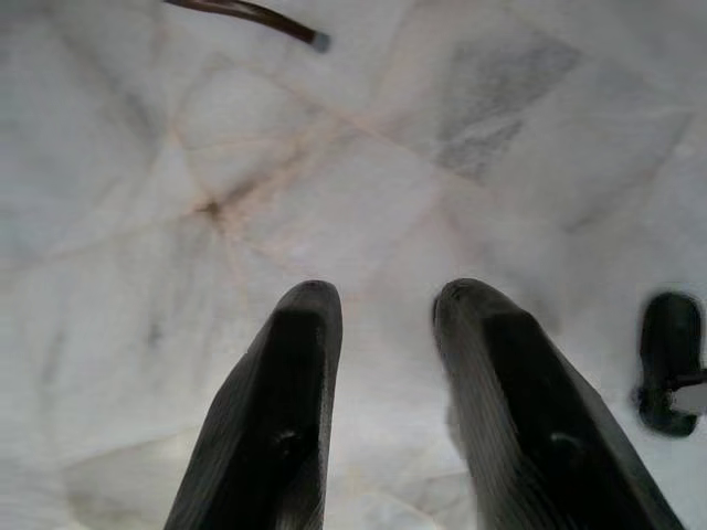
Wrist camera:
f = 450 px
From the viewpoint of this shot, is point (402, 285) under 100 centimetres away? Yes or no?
Yes.
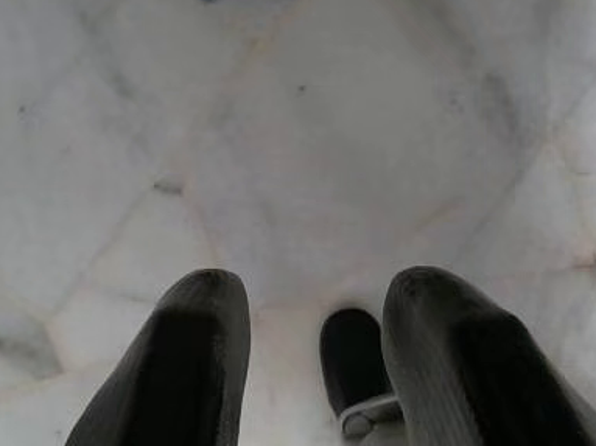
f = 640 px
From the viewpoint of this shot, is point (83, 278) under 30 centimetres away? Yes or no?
No.
